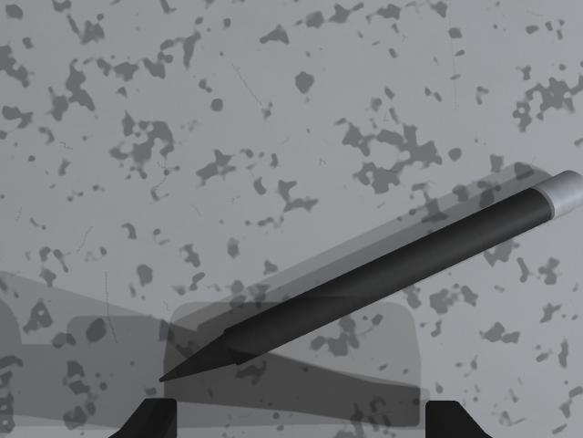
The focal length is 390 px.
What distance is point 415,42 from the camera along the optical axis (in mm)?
112

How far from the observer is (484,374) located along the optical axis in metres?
0.113

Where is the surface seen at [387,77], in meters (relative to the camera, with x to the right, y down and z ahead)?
(0.028, -0.041, 0.112)

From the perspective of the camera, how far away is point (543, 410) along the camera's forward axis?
0.374ft

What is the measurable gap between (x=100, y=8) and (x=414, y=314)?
0.412 ft

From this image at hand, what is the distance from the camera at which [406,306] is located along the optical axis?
0.113 m

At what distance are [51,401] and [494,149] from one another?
14.7 cm

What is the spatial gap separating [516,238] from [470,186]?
20 mm

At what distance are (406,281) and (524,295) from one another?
0.039 meters

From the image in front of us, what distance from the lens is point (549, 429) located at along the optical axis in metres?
0.114

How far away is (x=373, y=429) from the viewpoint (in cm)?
11.3

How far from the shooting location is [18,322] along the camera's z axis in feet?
0.365

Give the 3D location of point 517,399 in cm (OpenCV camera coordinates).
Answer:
(6.6, 5.3, 11.4)

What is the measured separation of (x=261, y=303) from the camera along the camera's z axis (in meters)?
0.112
